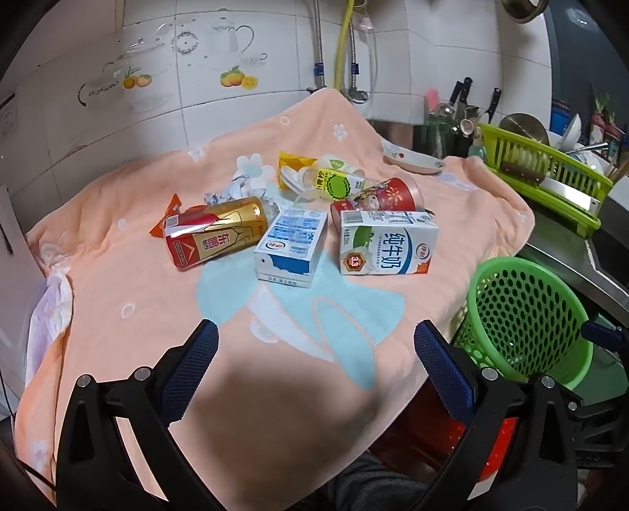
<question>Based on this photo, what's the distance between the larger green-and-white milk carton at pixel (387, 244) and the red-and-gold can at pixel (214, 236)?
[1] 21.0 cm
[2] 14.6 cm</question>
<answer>1</answer>
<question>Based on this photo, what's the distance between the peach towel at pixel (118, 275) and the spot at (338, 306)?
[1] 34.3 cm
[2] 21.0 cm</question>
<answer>1</answer>
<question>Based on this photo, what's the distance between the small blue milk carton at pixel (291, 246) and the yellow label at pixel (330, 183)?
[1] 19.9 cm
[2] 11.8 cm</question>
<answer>1</answer>
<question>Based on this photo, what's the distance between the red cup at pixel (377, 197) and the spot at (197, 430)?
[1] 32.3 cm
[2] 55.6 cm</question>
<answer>1</answer>
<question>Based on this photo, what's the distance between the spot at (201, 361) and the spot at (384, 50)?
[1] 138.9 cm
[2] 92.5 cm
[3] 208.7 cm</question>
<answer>2</answer>
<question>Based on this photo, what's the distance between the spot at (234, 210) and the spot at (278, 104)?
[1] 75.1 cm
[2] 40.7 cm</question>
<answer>2</answer>
